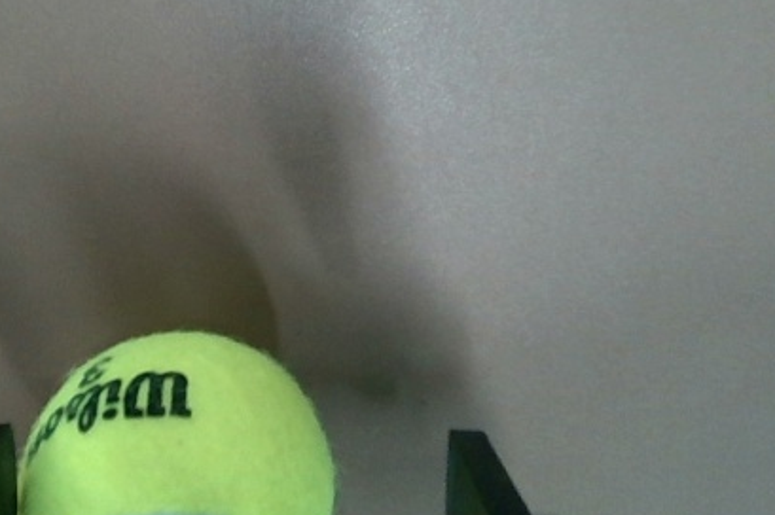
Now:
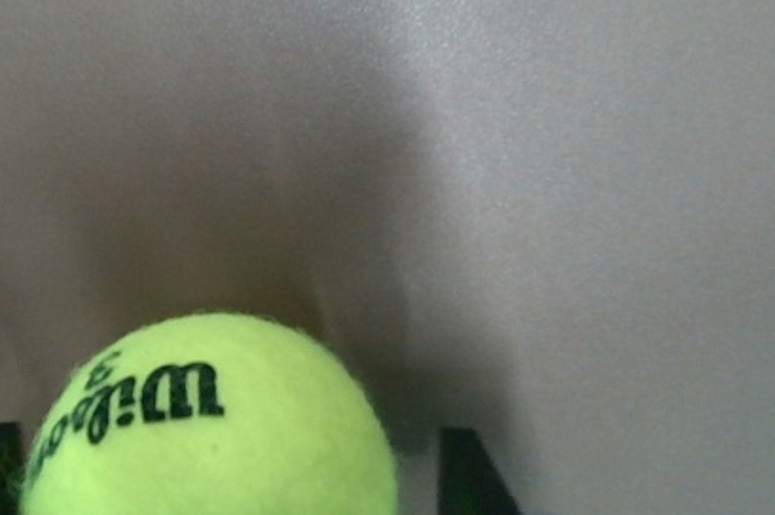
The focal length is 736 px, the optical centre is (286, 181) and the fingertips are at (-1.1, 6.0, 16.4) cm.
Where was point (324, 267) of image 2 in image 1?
[297, 273]
